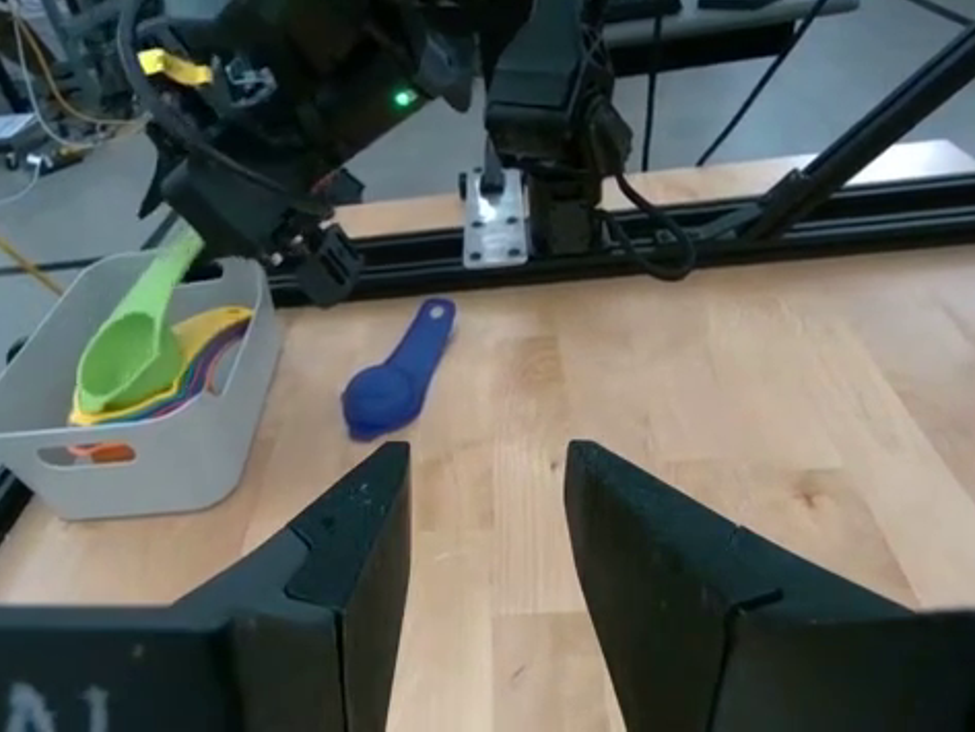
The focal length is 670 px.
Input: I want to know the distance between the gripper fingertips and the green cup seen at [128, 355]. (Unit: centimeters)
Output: roughly 34.2 cm
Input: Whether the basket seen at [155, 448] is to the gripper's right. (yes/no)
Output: no
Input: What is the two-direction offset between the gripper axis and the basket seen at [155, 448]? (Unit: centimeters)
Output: left 15.6 cm; down 10.7 cm
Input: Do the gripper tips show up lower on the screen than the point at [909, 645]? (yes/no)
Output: no
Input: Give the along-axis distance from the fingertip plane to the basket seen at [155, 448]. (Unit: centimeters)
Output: roughly 22.3 cm
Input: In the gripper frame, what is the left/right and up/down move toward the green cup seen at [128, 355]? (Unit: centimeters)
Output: left 18.8 cm; down 7.3 cm
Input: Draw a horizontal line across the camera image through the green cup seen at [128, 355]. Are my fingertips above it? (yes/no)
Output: no
